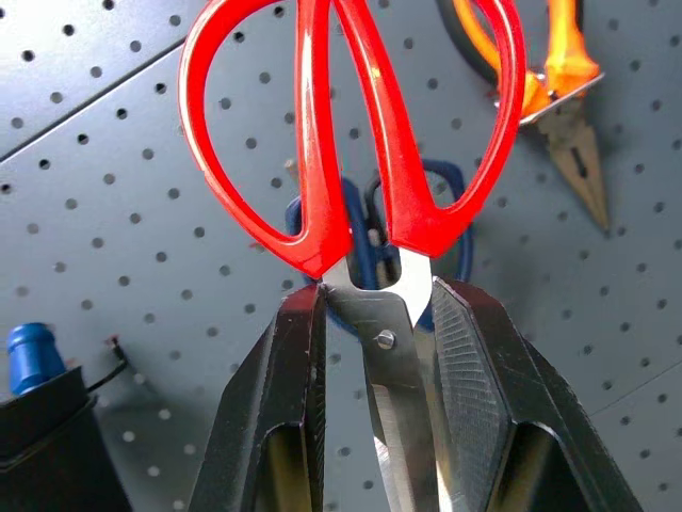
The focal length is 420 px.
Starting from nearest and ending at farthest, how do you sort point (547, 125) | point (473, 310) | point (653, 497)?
point (473, 310)
point (547, 125)
point (653, 497)

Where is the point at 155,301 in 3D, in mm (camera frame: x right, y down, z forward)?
(-106, 25, 244)

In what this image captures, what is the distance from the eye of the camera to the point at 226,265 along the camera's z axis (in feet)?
0.794

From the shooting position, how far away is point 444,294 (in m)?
0.091

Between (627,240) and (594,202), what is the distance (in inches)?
1.43

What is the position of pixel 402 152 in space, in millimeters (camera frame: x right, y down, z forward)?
(15, -25, 97)

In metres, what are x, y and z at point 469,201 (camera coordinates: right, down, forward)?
(0.033, -0.014, 0.104)

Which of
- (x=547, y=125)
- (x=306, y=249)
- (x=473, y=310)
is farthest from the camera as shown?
(x=547, y=125)

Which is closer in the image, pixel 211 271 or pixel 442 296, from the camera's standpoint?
pixel 442 296

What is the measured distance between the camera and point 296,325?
0.081 metres

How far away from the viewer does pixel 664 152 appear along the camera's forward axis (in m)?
0.237

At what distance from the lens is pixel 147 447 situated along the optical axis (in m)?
0.250

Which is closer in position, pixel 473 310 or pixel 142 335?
pixel 473 310

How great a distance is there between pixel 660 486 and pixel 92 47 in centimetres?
43.2

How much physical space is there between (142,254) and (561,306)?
248 mm

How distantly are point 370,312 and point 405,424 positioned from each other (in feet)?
0.096

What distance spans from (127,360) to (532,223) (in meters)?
0.246

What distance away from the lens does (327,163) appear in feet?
0.319

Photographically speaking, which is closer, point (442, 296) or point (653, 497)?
point (442, 296)

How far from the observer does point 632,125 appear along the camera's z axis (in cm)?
23.6

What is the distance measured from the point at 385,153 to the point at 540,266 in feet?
0.604

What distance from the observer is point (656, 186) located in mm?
240

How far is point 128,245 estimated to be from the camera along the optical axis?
0.241 meters
